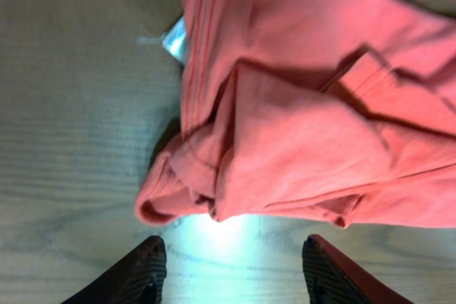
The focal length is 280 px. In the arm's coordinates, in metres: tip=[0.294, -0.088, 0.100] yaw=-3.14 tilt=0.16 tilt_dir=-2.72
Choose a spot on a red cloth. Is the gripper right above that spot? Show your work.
Red cloth: pixel (361, 160)
Going straight down, the gripper lands at: (214, 158)
Error right in the picture ≈ 0.096 m
Error up in the picture ≈ -0.003 m
Picture right, in the arm's axes = (cos(yaw), sin(yaw)) = (cos(-3.14), sin(-3.14)) = (-1.000, -0.002)
Picture up, in the arm's axes = (-sin(yaw), cos(yaw)) = (0.002, -1.000)
Move = error right × picture right + error up × picture up = 0.096 × (-1.000, -0.002) + (-0.003) × (0.002, -1.000) = (-0.096, 0.003) m
Goal = tip + move = (0.294, -0.088) + (-0.096, 0.003) = (0.198, -0.085) m
Length of the move = √((-0.096)² + 0.003²) = 0.096 m
Lined up (within 0.02 m)? 0.096 ≥ 0.02, so no
